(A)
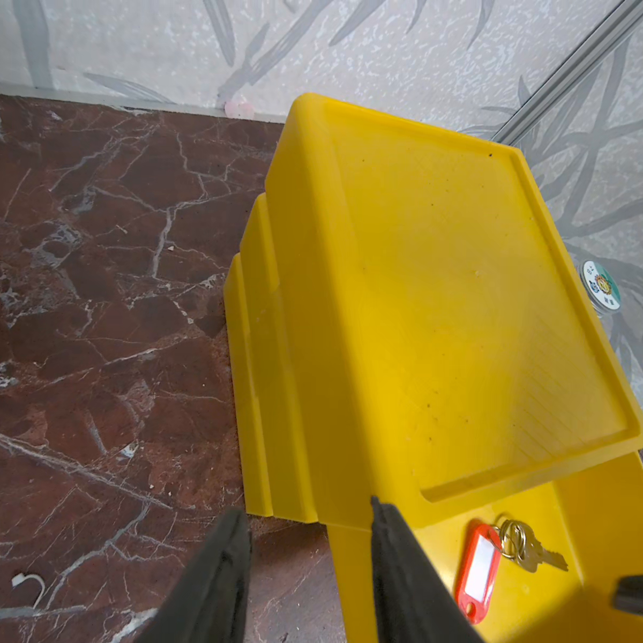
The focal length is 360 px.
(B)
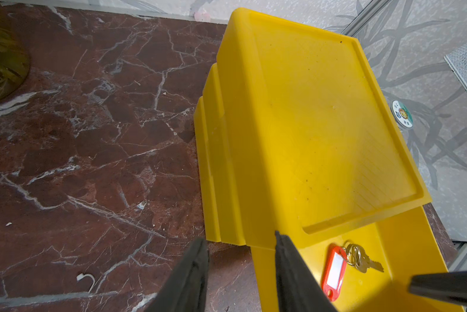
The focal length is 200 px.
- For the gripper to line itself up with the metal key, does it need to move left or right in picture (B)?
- Right.
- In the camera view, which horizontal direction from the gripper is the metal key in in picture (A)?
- Right.
